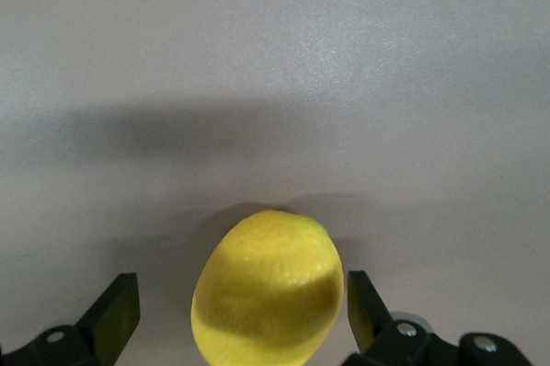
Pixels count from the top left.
Would lining up on the yellow lemon at (270,289) mean heading right? -> yes
